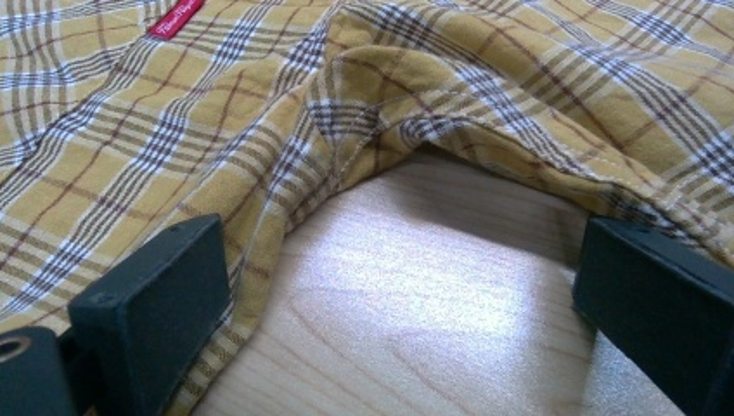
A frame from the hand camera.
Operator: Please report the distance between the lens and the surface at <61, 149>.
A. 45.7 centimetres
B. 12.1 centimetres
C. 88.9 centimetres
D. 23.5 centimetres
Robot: B
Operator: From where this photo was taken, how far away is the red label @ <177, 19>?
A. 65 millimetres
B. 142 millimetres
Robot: B
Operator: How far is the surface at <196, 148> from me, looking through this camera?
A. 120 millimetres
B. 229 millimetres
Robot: A
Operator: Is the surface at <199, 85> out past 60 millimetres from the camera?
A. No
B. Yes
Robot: B
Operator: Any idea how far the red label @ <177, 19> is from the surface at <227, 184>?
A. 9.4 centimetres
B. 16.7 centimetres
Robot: A
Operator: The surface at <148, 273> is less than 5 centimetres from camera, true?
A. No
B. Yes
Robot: A
